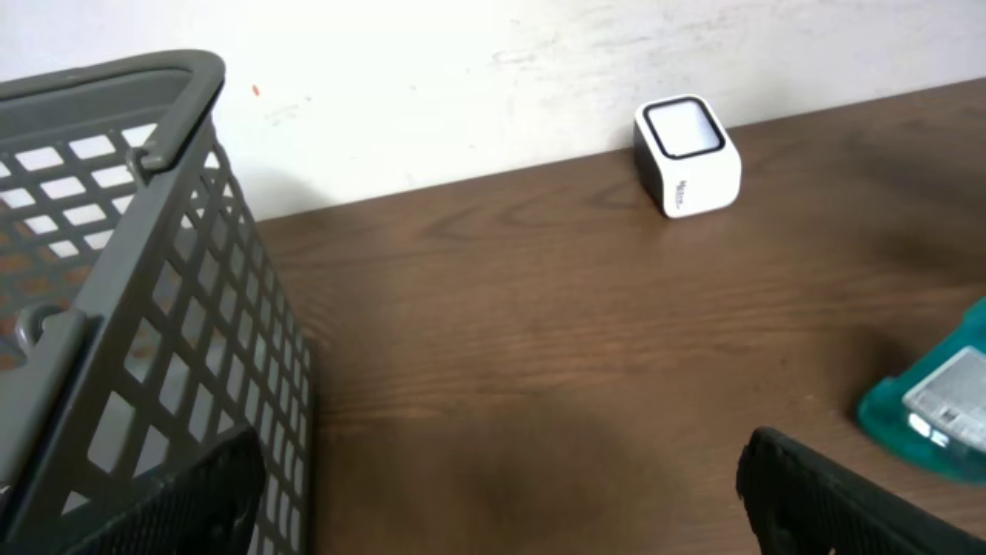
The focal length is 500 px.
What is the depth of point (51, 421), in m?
0.143
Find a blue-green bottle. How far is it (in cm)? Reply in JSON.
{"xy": [922, 410], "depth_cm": 30.6}
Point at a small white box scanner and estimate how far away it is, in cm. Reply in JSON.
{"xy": [686, 154], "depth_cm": 53.4}
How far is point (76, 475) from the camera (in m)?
0.146
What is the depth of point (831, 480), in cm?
7.1
